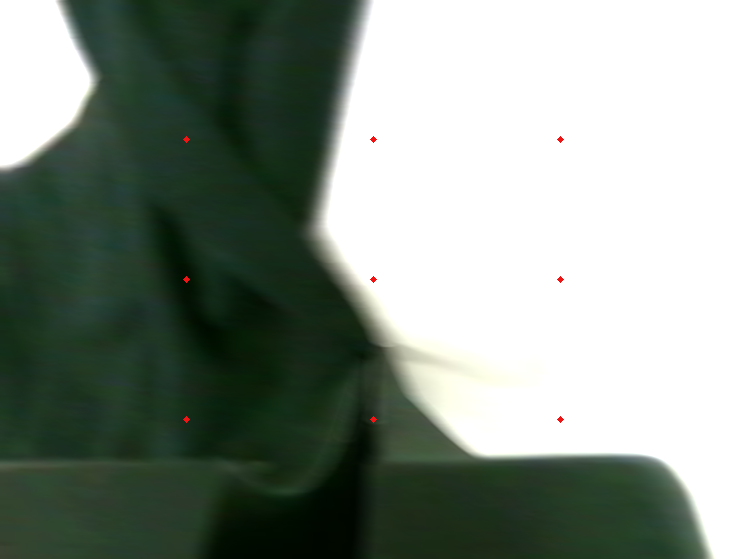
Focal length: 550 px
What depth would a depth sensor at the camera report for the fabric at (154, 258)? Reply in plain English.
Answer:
Estimated at 180 mm.
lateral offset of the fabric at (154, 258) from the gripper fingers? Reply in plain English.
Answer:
73 mm to the left, approximately.
